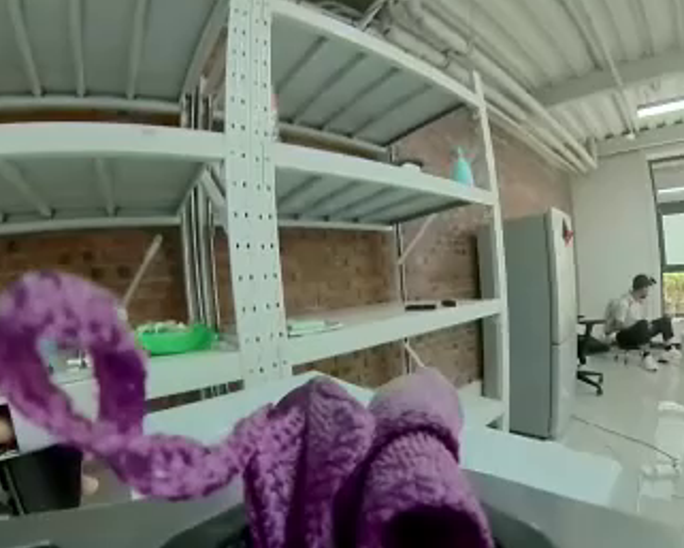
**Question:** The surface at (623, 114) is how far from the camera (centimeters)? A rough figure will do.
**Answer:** Approximately 276 centimeters.

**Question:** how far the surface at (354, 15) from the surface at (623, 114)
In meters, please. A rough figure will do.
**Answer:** Approximately 3.37 meters.

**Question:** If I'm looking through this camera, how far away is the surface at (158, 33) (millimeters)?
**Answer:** Approximately 726 millimeters.

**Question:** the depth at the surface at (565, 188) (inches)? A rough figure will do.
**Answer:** Approximately 149 inches.

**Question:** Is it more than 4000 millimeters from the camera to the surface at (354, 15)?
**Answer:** No.

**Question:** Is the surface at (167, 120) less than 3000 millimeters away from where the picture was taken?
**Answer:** Yes.

